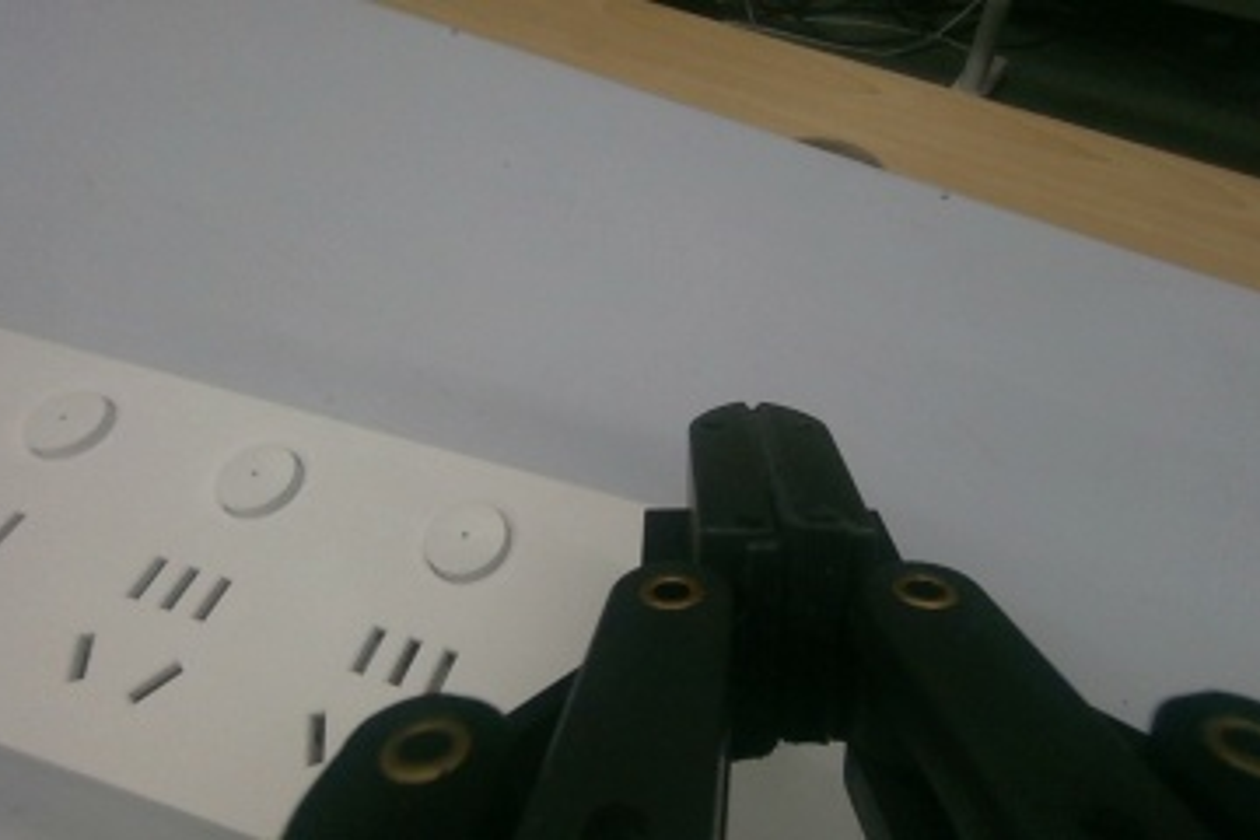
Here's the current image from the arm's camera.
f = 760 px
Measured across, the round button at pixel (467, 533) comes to 0.014 meters.
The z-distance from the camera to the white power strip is 0.128 meters.
